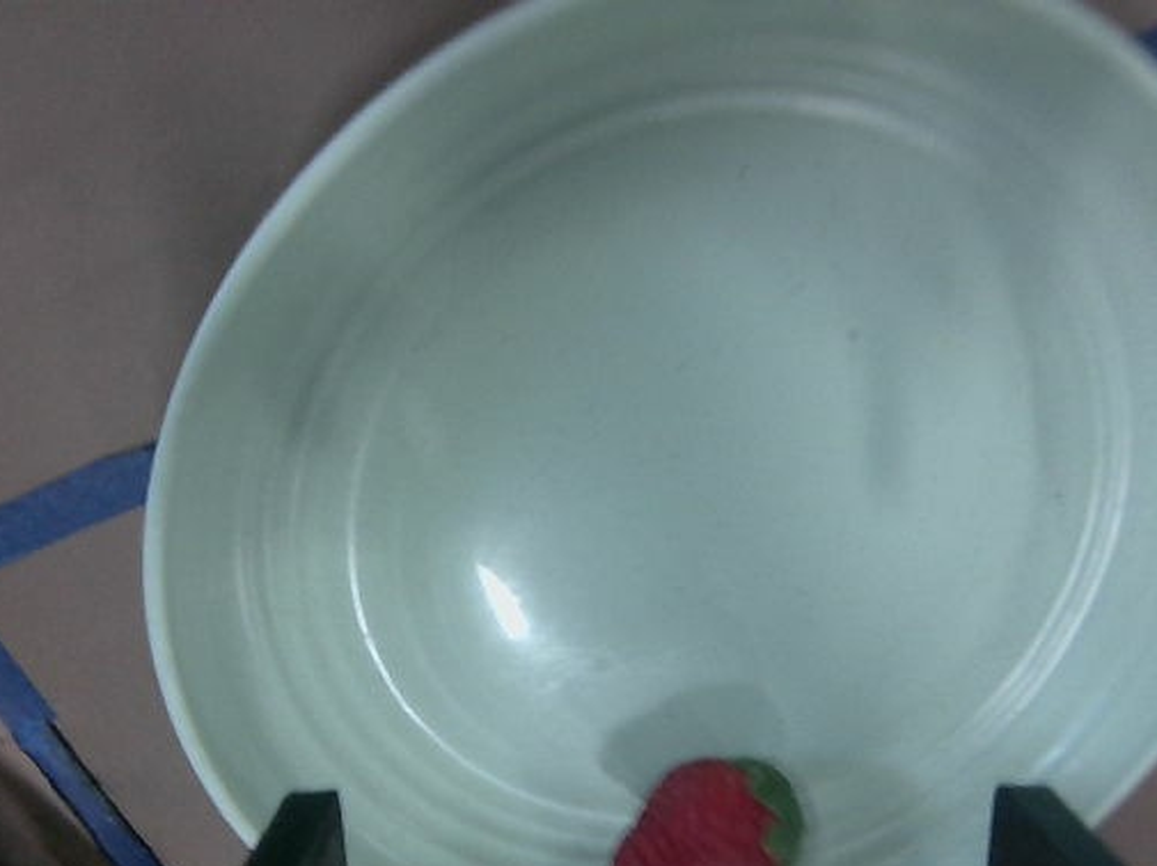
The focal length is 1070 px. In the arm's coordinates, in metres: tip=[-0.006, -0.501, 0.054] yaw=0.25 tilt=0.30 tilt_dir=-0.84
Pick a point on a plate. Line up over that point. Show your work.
Plate: at (782, 379)
Spot straight below the gripper: (615, 632)
Offset right in the picture: about 0.030 m
Offset up in the picture: about 0.047 m
Picture right, in the arm's axes = (cos(yaw), sin(yaw)) = (cos(0.25), sin(0.25)) = (0.969, 0.247)
Picture up, in the arm's axes = (-sin(yaw), cos(yaw)) = (-0.247, 0.969)
Move = offset right * picture right + offset up * picture up = 0.030 * (0.969, 0.247) + 0.047 * (-0.247, 0.969) = (0.017, 0.053) m
Target = tip + move = (-0.006, -0.501) + (0.017, 0.053) = (0.011, -0.448) m
Distance to move = sqrt(0.017^2 + 0.053^2) = 0.056 m
Lined up to begin with (within 0.02 m)? 0.056 >= 0.02, so no
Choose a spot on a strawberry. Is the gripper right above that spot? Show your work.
Strawberry: at (715, 835)
Spot straight below the gripper: (615, 632)
Offset right in the picture: about 0.019 m
Offset up in the picture: about -0.044 m
Picture right, in the arm's axes = (cos(yaw), sin(yaw)) = (cos(0.25), sin(0.25)) = (0.969, 0.247)
Picture up, in the arm's axes = (-sin(yaw), cos(yaw)) = (-0.247, 0.969)
Move = offset right * picture right + offset up * picture up = 0.019 * (0.969, 0.247) + (-0.044) * (-0.247, 0.969) = (0.029, -0.038) m
Target = tip + move = (-0.006, -0.501) + (0.029, -0.038) = (0.023, -0.539) m
Distance to move = sqrt(0.029^2 + (-0.038)^2) = 0.048 m
Lined up (within 0.02 m)? 0.048 >= 0.02, so no
